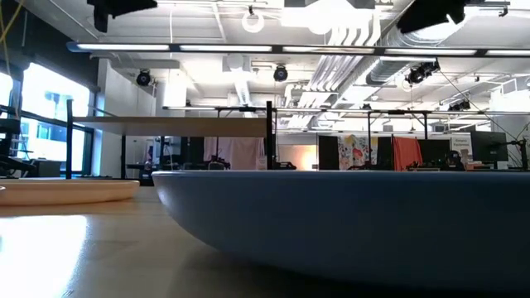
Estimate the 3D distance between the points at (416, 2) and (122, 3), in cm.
49.8
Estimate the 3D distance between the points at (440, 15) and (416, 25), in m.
0.038
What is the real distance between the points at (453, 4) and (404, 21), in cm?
8.3
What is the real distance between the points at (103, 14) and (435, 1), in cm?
57.0
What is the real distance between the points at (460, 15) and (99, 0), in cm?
63.8
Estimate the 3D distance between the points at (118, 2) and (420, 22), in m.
0.536
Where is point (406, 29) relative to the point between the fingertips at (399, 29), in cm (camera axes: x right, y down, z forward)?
1.5, -0.2, 0.5
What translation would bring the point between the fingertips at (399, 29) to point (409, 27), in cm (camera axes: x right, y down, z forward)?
1.9, -0.4, 0.1
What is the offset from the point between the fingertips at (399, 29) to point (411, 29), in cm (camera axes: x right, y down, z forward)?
2.2, 0.0, 0.0
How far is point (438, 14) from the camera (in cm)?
48.2
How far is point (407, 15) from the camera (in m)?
0.472
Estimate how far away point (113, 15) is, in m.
0.466
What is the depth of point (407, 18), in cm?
47.5
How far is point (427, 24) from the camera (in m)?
0.491
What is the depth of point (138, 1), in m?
0.471
